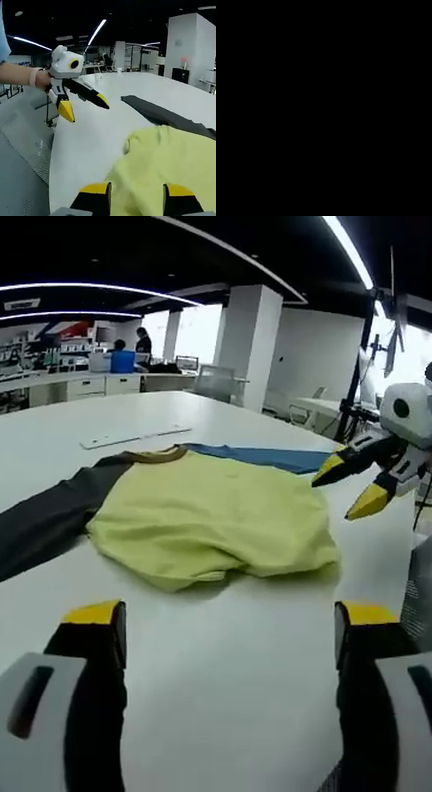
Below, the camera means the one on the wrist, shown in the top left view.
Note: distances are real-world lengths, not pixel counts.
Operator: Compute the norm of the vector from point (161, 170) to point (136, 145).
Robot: ~7.6 cm
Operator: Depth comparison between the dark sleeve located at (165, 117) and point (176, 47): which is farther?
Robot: point (176, 47)
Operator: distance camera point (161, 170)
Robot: ~17.3 cm
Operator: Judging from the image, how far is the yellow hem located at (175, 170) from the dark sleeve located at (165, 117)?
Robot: ~23.3 cm
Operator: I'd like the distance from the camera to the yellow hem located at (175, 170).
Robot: ~17.7 cm
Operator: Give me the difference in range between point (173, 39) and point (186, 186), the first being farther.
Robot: ~235.7 cm
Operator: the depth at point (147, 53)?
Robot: ~584.3 cm
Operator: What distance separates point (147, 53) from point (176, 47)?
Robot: ~369.2 cm
